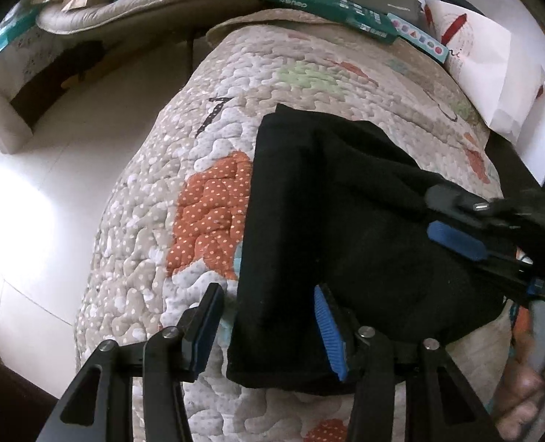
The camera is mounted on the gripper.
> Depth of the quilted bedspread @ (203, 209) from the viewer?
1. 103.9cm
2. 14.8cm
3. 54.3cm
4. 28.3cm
2
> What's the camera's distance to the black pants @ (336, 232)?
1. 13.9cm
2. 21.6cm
1
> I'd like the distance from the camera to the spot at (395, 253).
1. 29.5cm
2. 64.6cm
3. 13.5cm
3
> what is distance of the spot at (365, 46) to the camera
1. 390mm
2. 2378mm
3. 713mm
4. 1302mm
1
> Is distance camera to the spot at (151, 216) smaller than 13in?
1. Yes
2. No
1
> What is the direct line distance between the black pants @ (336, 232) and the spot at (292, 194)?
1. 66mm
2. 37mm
2
